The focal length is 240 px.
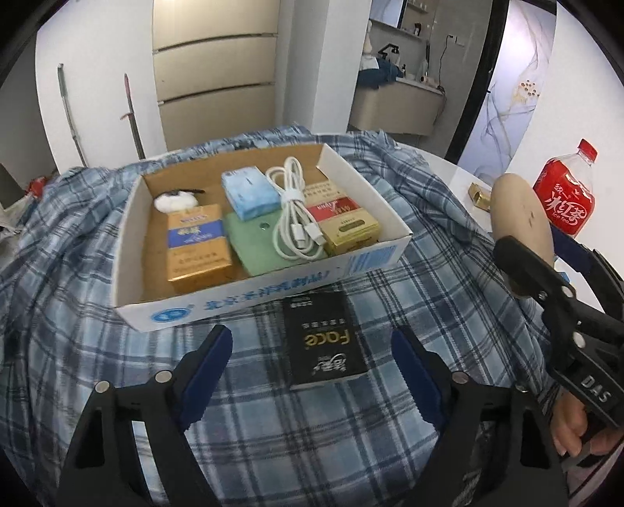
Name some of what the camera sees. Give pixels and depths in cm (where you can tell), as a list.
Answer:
- blue tissue pack [249,191]: 22.3 cm
- open cardboard box [257,296]: 16.8 cm
- white cable [293,210]
- green pouch [254,245]: 20.9 cm

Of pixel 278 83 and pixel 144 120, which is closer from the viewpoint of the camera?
pixel 144 120

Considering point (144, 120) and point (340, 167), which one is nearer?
point (340, 167)

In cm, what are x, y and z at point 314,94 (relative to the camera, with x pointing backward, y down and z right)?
(-105.8, -90.3, 1.5)

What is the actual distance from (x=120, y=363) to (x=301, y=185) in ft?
0.77

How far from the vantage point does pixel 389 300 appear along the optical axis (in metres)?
0.20

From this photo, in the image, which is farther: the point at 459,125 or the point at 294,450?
the point at 459,125

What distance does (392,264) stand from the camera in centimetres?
22.6

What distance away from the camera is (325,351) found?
144 millimetres

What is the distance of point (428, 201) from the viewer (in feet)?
0.88

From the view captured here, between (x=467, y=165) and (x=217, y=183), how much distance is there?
2.04 m

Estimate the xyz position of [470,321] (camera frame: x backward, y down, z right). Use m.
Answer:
(-0.191, 0.057, 0.155)

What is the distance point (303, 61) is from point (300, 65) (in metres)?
0.05

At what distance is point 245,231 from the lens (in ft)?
0.73

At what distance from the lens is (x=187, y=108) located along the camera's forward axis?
2.507 ft

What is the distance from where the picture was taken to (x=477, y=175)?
4.937 feet

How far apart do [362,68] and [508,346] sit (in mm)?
1449

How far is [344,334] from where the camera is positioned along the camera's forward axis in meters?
0.15
